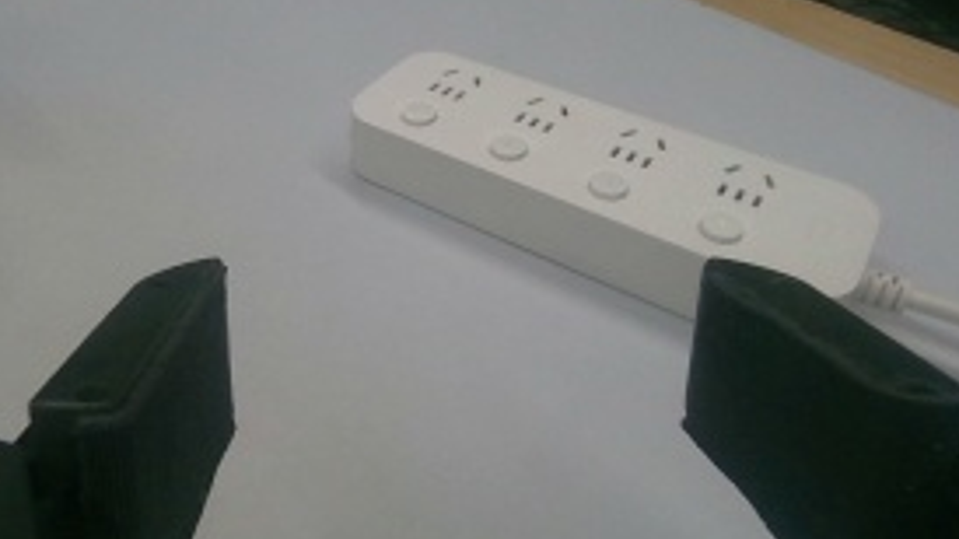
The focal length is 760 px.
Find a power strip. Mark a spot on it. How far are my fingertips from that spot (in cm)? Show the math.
Where the fingertips would meet: at (437, 306), depth ~ 11.2 cm
Power strip: at (617, 194), depth ~ 27.5 cm
Forward = object depth - fingertip depth = 27.5 - 11.2 = 16.3 cm
Right of the fingertips ~ 7.8 cm
Down from the fingertips ~ -3.1 cm
Straight-line distance = sqrt(forward**2 + right**2 + down**2) = sqrt(16.3**2 + 7.8**2 + (-3.1)**2) = 18.3 cm
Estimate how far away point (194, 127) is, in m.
0.365
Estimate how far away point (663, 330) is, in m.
0.273
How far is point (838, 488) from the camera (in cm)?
7.5
